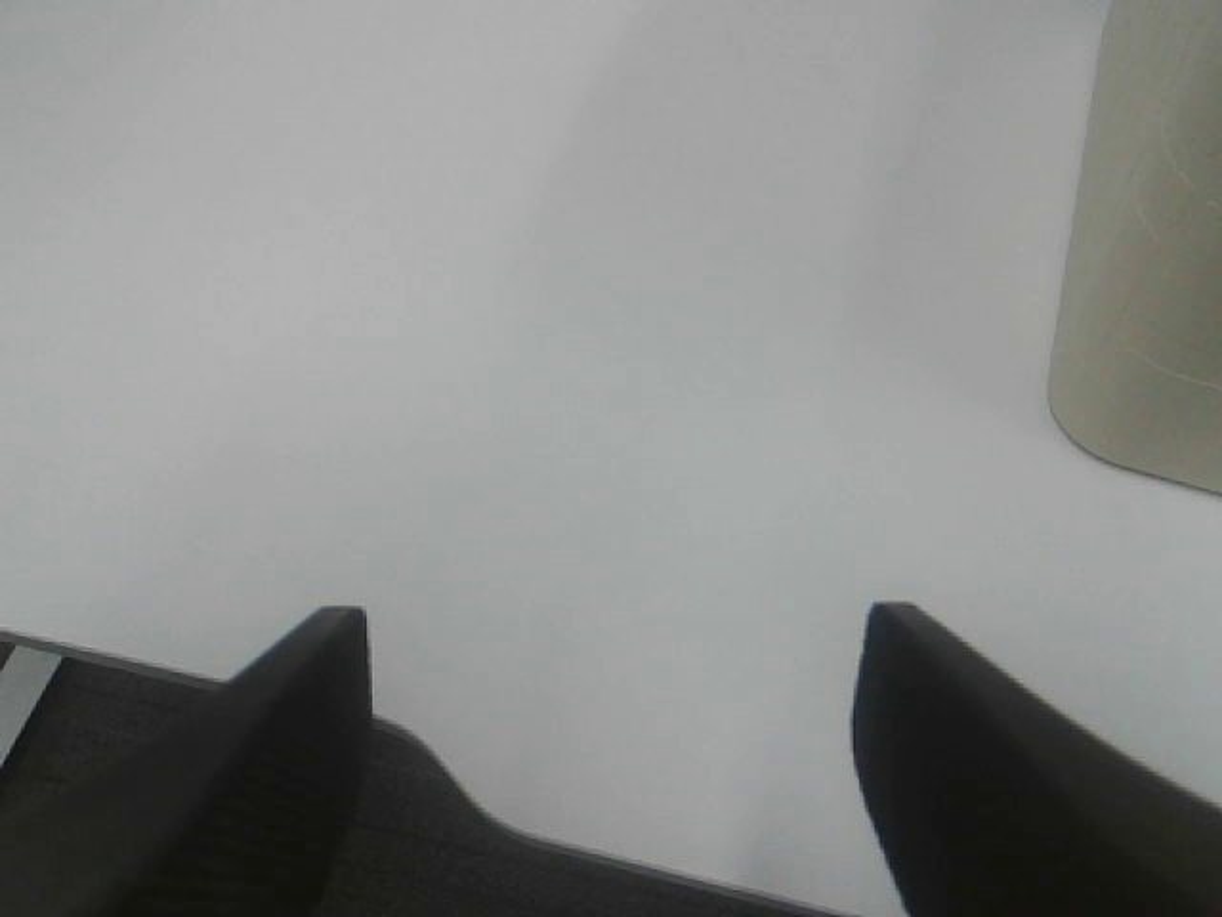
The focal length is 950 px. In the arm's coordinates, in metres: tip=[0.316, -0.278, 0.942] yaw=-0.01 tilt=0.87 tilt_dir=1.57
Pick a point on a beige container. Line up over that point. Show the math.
Beige container: at (1156, 251)
Where the gripper would land: (602, 844)
Gap right in the image ≈ 0.167 m
Gap up in the image ≈ 0.155 m
Image right, in the arm's axes = (cos(yaw), sin(yaw)) = (cos(-0.01), sin(-0.01)) = (1.000, -0.010)
Image up, in the arm's axes = (-sin(yaw), cos(yaw)) = (0.010, 1.000)
Move = gap right × image right + gap up × image up = 0.167 × (1.000, -0.010) + 0.155 × (0.010, 1.000) = (0.169, 0.153) m
Goal = tip + move = (0.316, -0.278) + (0.169, 0.153) = (0.485, -0.125) m
Distance to move = √(0.169² + 0.153²) = 0.228 m
Lined up to begin with (within 0.02 m)? 0.228 ≥ 0.02, so no
